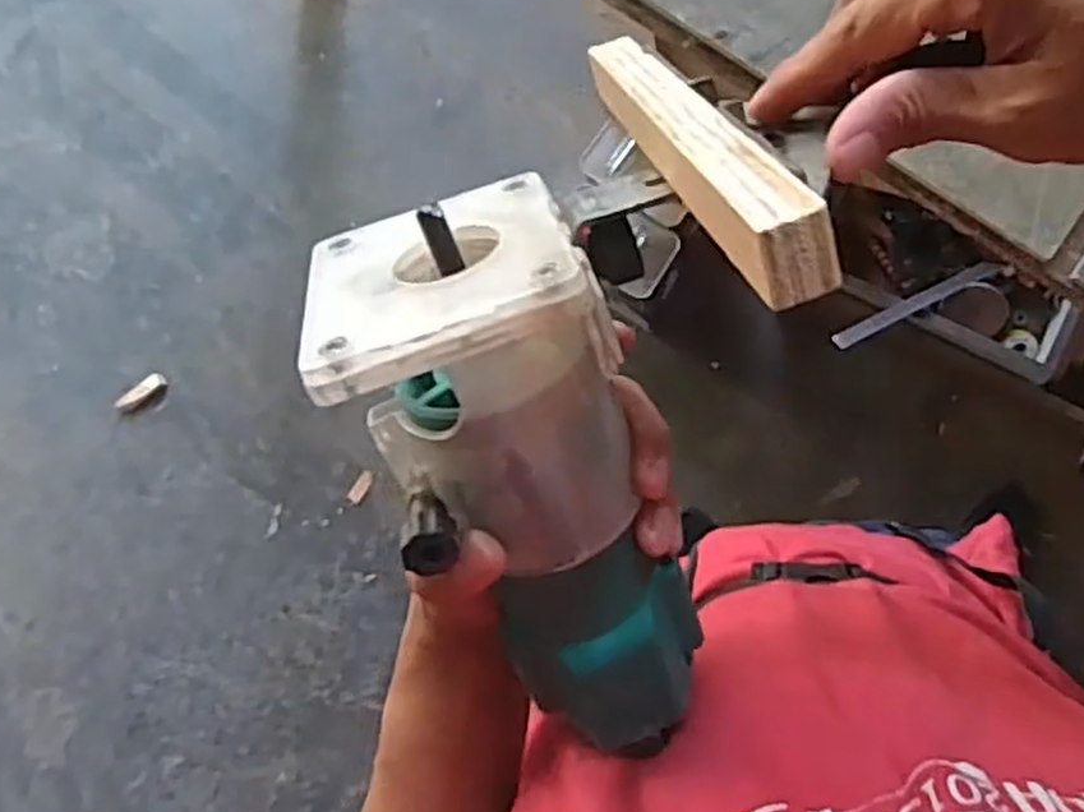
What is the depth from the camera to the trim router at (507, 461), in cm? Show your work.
Edge pixels: (433, 204), (615, 757)
Real size across the line of sight ≈ 20.5 cm
Size in the image = √((615 - 433)² + (757 - 204)²) = 582 px
Focal length ≈ 930 px
Distance = focal length × real size / size in the image = 930 × 20.5 / 582 = 32.8 cm
